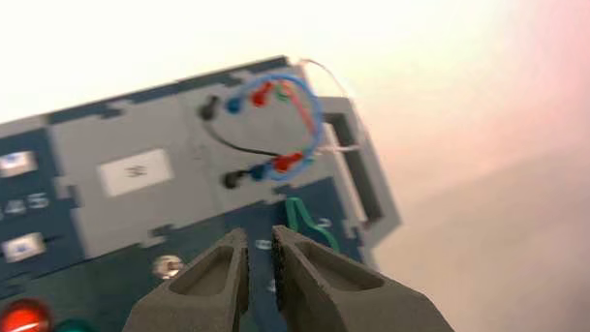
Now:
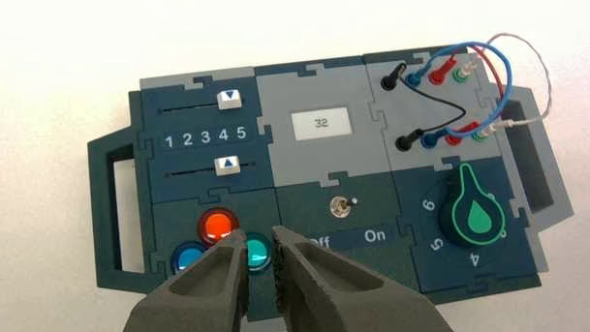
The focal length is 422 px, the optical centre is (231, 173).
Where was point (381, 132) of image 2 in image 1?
[205, 170]
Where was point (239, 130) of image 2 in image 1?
[34, 198]
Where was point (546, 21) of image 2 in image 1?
[371, 10]
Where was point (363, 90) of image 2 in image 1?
[181, 124]
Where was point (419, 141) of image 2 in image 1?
[247, 175]
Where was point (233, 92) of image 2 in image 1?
[18, 156]
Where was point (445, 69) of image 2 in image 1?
[266, 89]
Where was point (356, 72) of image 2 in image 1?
[170, 104]
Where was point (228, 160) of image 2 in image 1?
[20, 244]
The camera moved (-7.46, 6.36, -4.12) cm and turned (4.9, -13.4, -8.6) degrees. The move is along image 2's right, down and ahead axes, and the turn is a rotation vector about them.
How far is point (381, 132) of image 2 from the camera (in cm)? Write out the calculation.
Match in image 1: (205, 170)
Lens distortion: small
Corrected for the turn = (205, 170) rotated by (-4.9, 13.4, 8.6) degrees = (302, 210)
Shift in x = 302 - 381 = -79 px
Pixels from centre = 302 - 231 = 71 px
Depth = (focal length * move right - pixels from centre * move ahead) / shift = (422 * (-7.46) - 71 * (-4.12)) / (-79) = (-3148.12 - (-292.52)) / (-79) = -2855.6 / (-79) = 36.1 cm
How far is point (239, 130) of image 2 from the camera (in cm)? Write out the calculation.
Match in image 1: (34, 198)
Lens distortion: small
Corrected for the turn = (34, 198) rotated by (-4.9, 13.4, 8.6) degrees = (139, 211)
Shift in x = 139 - 239 = -100 px
Pixels from centre = 139 - 231 = -92 px
Depth = (focal length * move right - pixels from centre * move ahead) / shift = (422 * (-7.46) - (-92) * (-4.12)) / (-100) = (-3148.12 - 379.04) / (-100) = -3527.16 / (-100) = 35.3 cm
